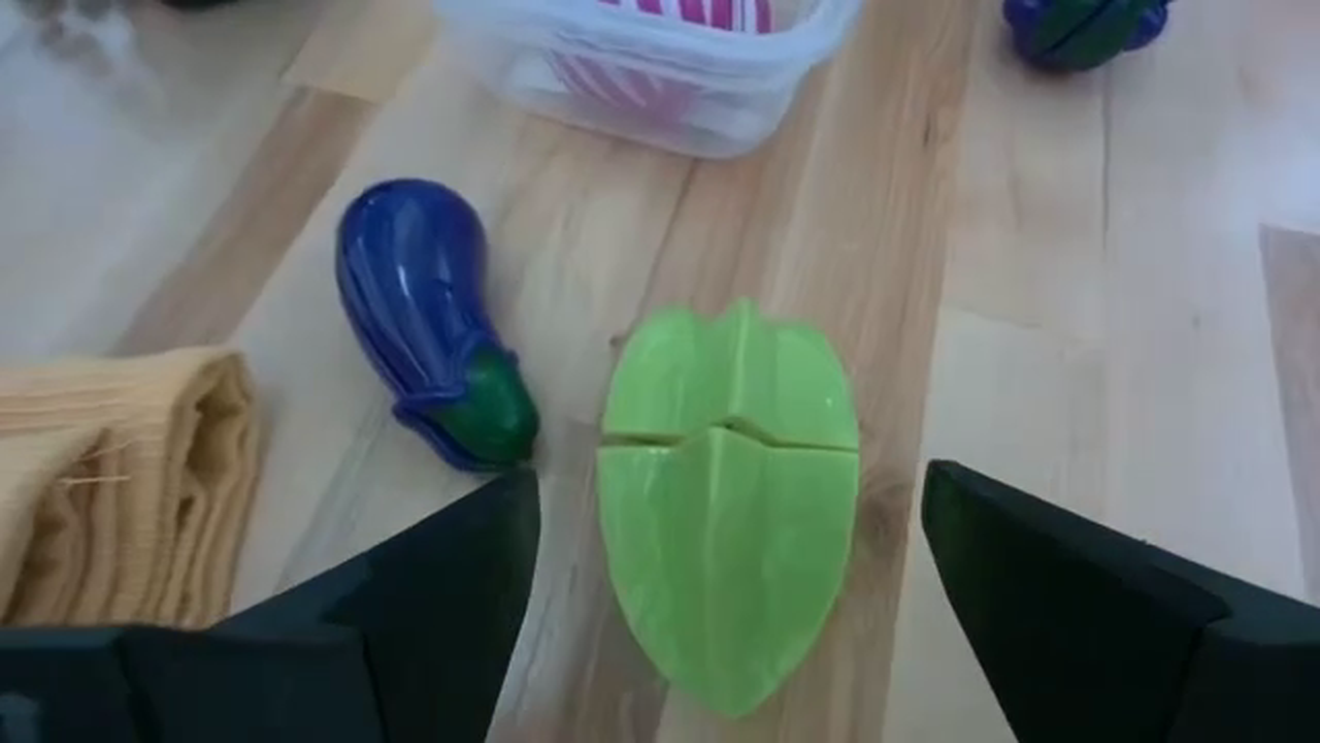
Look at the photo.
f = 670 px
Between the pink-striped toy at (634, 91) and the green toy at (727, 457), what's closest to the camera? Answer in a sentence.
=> The green toy is closer to the camera.
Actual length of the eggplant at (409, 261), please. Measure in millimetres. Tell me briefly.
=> Estimated 70 mm.
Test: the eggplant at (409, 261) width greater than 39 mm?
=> No.
